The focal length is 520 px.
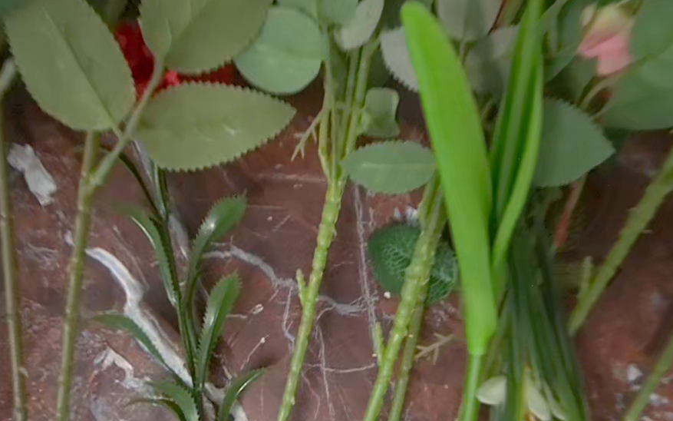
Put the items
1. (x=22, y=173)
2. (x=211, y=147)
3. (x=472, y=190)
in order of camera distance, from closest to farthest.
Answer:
(x=472, y=190) → (x=211, y=147) → (x=22, y=173)

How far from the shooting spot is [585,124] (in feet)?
0.567

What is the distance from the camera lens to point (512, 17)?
0.577 ft

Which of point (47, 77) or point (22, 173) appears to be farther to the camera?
point (22, 173)

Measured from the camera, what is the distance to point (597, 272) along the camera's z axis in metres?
0.183

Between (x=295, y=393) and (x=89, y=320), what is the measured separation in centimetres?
10.5

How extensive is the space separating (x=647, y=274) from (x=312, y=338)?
146 mm

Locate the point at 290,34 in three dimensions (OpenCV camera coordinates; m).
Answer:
(-0.017, -0.066, 0.211)

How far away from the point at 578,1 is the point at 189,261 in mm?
178

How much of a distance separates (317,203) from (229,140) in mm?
48

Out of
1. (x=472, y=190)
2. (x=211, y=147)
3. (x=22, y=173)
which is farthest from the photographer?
(x=22, y=173)

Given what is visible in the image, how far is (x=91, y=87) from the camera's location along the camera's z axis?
18.9 centimetres

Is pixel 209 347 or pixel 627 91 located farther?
pixel 209 347

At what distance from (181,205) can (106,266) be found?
0.043 m

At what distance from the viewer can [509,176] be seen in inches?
6.66

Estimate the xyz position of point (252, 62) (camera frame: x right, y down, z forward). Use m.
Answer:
(-0.033, -0.056, 0.216)

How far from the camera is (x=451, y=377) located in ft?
0.710

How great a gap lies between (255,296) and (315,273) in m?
0.038

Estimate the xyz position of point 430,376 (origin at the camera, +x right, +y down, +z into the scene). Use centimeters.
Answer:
(4.1, 6.6, 21.8)

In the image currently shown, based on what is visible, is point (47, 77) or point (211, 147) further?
point (211, 147)

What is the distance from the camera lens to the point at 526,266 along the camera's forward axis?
176mm

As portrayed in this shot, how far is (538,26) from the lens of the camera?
16.7 cm

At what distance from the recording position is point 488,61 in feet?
0.586
